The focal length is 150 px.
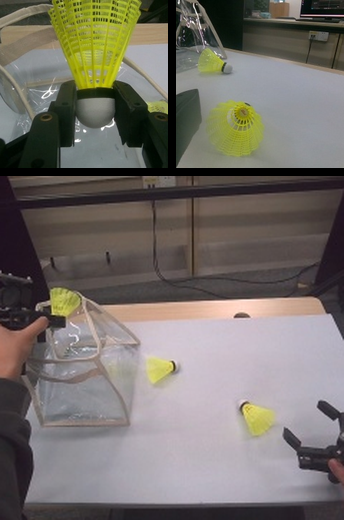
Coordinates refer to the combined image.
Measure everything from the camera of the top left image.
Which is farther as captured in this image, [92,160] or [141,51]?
[141,51]

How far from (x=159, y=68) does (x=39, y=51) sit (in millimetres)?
309

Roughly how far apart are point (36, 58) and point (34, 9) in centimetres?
13.4

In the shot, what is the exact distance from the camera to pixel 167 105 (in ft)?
1.048

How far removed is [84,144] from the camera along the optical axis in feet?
0.925

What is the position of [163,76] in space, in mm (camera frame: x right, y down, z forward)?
(205, -21, 396)

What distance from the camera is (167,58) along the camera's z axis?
427mm

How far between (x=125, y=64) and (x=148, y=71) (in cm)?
6.3

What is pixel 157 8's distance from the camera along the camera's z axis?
1.457m

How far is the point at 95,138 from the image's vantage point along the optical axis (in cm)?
29.1

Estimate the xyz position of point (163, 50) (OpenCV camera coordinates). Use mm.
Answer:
(227, -95, 439)

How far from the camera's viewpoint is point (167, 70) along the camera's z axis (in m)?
0.409

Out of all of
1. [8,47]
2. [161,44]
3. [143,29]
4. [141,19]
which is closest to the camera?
[8,47]

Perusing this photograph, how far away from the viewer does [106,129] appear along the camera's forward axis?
30.3 cm

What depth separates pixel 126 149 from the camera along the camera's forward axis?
0.292m

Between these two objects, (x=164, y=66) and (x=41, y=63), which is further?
(x=164, y=66)

